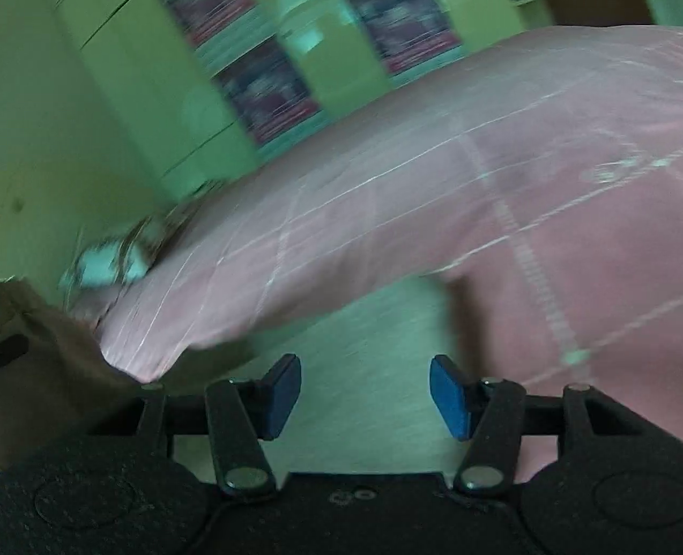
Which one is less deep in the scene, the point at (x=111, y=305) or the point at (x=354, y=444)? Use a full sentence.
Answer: Of the point at (x=111, y=305) and the point at (x=354, y=444), the lower depth value goes to the point at (x=354, y=444).
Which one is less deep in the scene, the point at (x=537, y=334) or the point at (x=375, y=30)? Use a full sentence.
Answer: Of the point at (x=537, y=334) and the point at (x=375, y=30), the lower depth value goes to the point at (x=537, y=334).
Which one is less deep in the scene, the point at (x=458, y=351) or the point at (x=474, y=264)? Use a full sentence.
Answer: Of the point at (x=458, y=351) and the point at (x=474, y=264), the lower depth value goes to the point at (x=458, y=351).
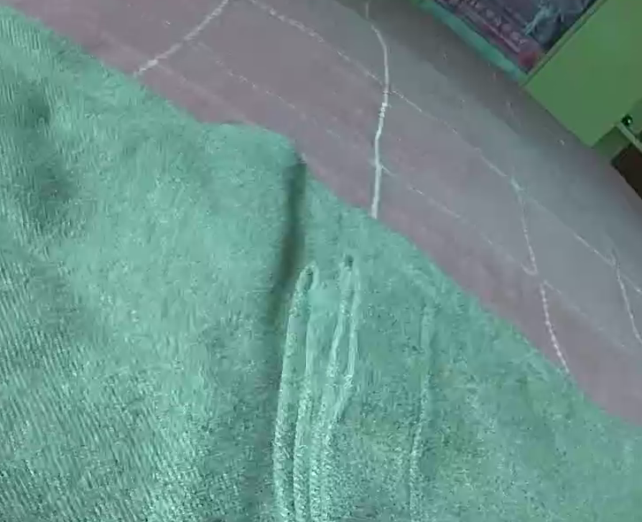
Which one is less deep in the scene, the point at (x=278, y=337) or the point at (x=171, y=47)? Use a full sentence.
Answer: Of the point at (x=278, y=337) and the point at (x=171, y=47), the lower depth value goes to the point at (x=278, y=337).
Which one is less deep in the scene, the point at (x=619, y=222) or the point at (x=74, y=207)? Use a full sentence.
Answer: Of the point at (x=619, y=222) and the point at (x=74, y=207), the lower depth value goes to the point at (x=74, y=207).
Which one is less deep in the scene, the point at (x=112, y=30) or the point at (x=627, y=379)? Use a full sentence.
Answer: Of the point at (x=112, y=30) and the point at (x=627, y=379), the lower depth value goes to the point at (x=112, y=30).
